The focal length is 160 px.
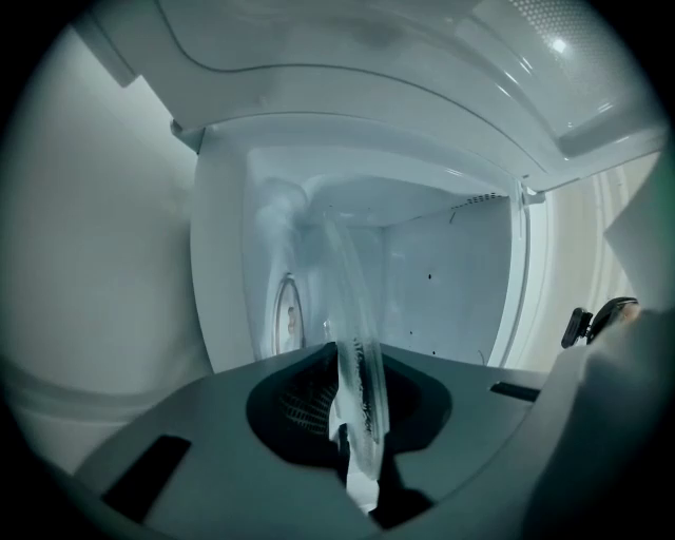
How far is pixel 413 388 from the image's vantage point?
0.055 meters

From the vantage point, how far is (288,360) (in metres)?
0.075

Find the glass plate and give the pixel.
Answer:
[354,316]

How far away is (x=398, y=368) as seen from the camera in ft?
0.214

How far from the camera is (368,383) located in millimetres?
79
